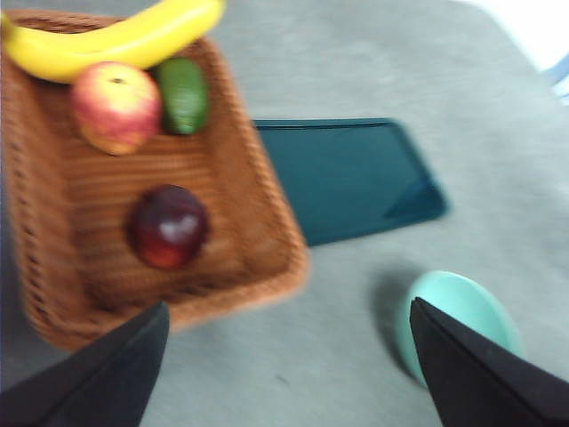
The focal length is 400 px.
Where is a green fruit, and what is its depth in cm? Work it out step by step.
Location: (184, 93)
Endpoints: (174, 57), (192, 134)
Size in pixels = sqrt((192 - 174)**2 + (134 - 57)**2) = 79 px
Physical size ~ 7.5 cm
Distance = focal length * physical size / size in pixels = 400 * 7.5 / 79 = 38.0 cm
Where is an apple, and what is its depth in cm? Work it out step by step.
Location: (116, 107)
Endpoints: (116, 62), (116, 154)
Size in pixels = 154 - 62 = 92 px
Physical size ~ 7.4 cm
Distance = focal length * physical size / size in pixels = 400 * 7.4 / 92 = 32.2 cm
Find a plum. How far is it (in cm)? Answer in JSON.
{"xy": [167, 227], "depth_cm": 29.1}
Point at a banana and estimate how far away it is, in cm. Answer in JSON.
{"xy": [111, 40], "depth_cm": 35.2}
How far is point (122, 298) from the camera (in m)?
0.31
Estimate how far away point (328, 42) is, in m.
0.63
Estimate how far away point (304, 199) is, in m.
0.44
